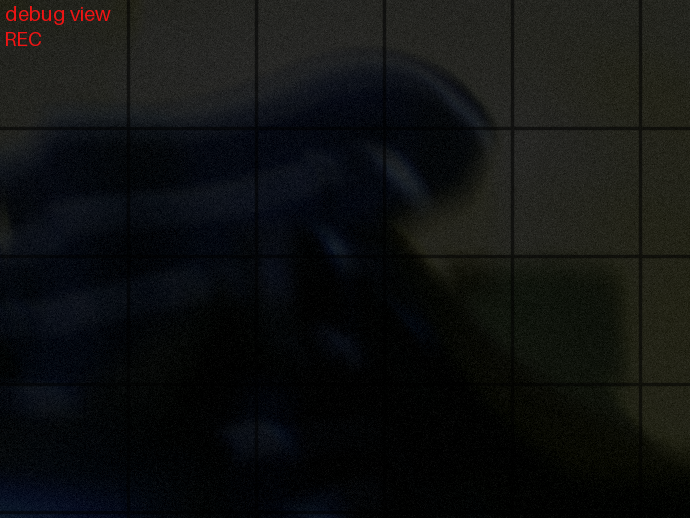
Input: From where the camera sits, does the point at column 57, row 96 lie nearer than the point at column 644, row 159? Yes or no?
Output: No.
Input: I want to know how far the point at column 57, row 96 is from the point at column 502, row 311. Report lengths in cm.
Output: About 17.2 cm.
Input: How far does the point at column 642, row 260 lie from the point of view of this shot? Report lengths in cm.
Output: About 11.2 cm.
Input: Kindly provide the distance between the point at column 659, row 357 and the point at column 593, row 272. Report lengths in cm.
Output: About 2.8 cm.
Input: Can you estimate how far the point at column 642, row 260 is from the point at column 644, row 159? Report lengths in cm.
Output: About 2.8 cm.
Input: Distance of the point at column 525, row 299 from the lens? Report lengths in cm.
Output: About 11.6 cm.
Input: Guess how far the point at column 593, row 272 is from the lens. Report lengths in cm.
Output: About 11.4 cm.
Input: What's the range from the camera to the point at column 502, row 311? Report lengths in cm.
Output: About 11.7 cm.
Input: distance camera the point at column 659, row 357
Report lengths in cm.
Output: About 11.1 cm.
